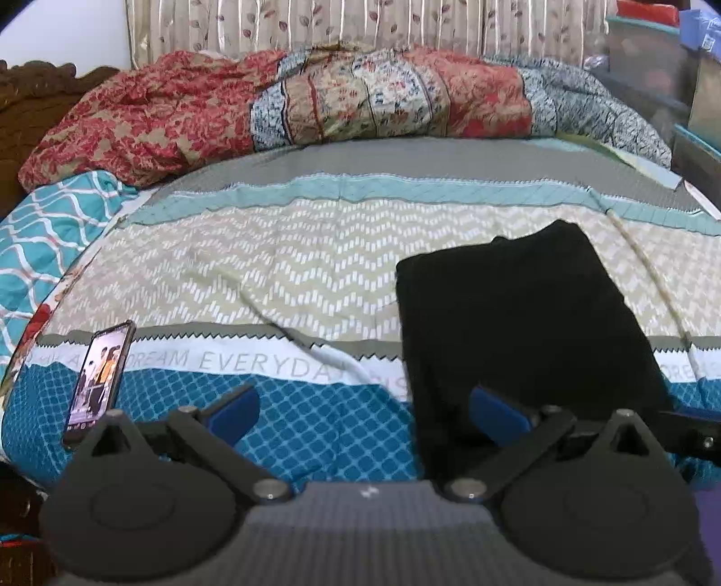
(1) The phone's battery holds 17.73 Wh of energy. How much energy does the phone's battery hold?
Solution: The phone's battery holds 17.73 Wh.
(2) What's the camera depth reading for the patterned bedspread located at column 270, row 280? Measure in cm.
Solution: ~34.1 centimetres
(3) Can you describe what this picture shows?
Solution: A gripper faces a bed with a patterned sheet, where a folded black cloth and a lit-up phone lie in front of a bunched floral quilt.
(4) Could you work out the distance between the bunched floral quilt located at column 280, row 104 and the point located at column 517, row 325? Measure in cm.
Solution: ~67.6 centimetres
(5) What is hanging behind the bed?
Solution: A patterned curtain
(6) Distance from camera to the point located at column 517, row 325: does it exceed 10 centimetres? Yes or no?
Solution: Yes
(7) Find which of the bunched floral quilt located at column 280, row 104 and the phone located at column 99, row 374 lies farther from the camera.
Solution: The bunched floral quilt
